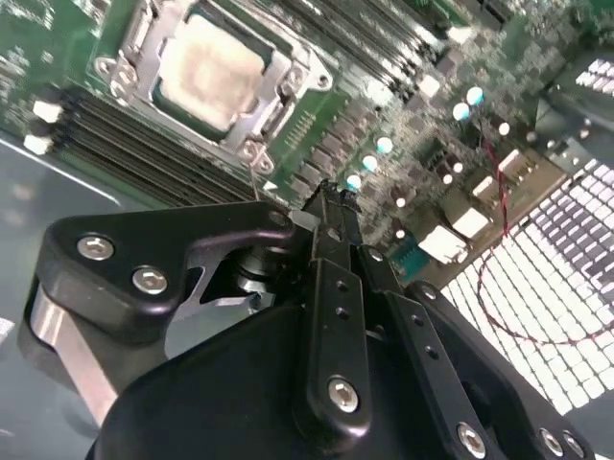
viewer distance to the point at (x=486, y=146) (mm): 188
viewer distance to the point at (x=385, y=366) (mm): 82
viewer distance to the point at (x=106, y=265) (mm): 68
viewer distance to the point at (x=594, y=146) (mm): 171
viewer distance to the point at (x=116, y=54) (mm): 184
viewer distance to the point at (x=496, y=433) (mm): 84
